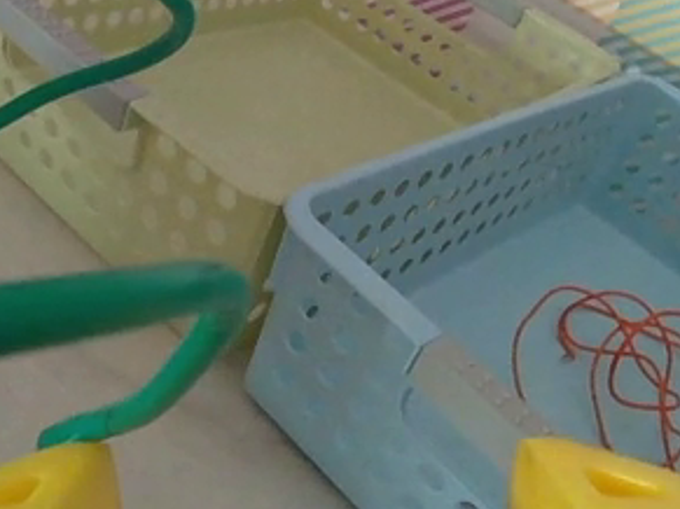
| distance camera to the point at 529,493 (centimeters) | 9.4 |
| the point at 676,36 distance to camera (centimeters) | 52.0 |
| pixel of the blue basket | 347,316 |
